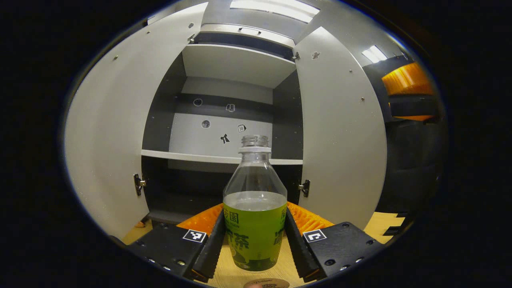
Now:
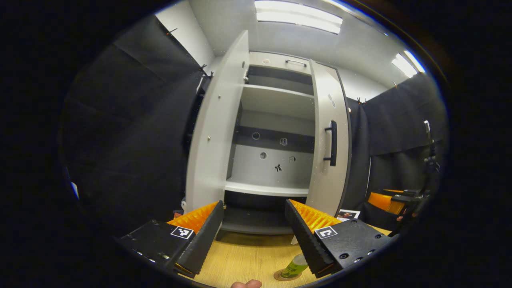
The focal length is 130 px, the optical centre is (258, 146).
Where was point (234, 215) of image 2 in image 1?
[171, 202]
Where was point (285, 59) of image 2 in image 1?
[239, 27]
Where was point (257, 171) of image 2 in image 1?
[198, 141]
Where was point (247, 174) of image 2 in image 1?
[186, 146]
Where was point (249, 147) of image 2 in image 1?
[189, 115]
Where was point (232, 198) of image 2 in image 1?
[173, 181]
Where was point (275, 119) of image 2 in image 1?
[222, 84]
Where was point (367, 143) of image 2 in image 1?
hidden
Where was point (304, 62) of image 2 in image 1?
[260, 30]
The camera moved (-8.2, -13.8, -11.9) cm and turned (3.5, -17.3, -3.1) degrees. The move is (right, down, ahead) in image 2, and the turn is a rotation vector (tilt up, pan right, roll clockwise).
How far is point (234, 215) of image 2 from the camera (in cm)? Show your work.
In image 1: (171, 202)
Lens distortion: too large to triangulate
Depth by eye ~ 51.3 cm
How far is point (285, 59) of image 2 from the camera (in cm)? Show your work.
In image 1: (239, 27)
Lens distortion: too large to triangulate
Depth by eye ~ 52.0 cm
